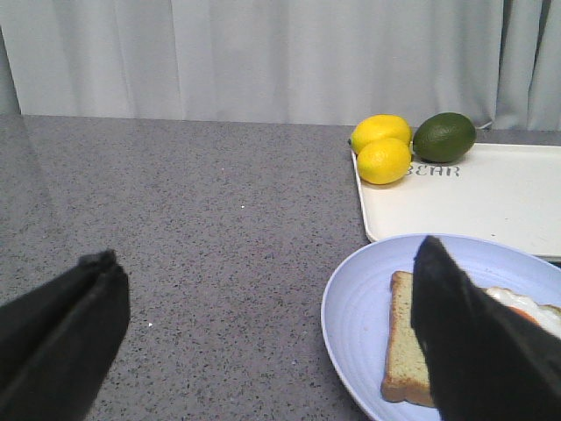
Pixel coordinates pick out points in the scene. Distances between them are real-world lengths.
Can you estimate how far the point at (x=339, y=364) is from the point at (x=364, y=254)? 11.9 cm
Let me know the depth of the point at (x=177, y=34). 67.5 cm
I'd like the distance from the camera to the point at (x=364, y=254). 38.2 cm
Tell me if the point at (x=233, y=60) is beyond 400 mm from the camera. Yes
